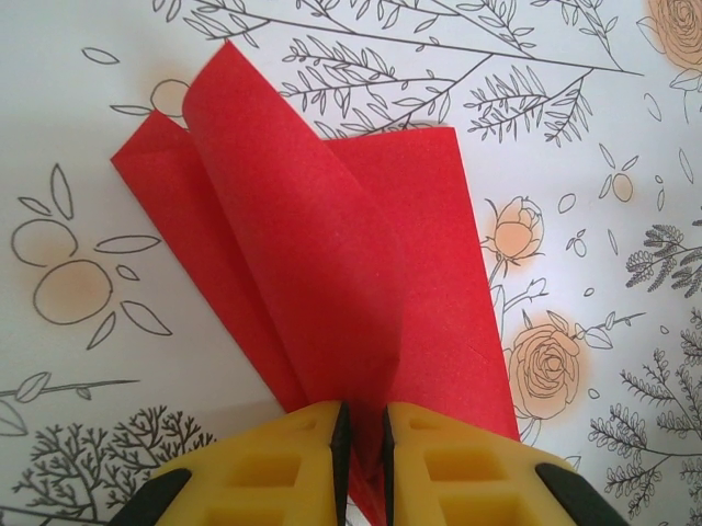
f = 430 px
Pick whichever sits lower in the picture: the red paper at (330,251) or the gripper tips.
the gripper tips
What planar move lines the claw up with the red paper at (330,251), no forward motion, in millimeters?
left: 7 and up: 35
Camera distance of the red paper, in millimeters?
89
